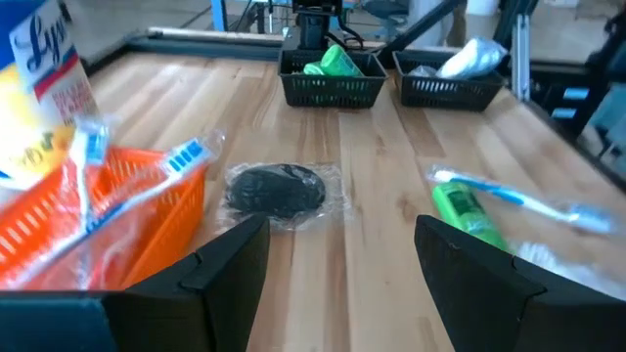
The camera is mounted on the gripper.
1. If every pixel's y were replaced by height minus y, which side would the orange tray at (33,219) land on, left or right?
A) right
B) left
B) left
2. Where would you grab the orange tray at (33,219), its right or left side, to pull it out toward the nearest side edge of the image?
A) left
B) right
A) left
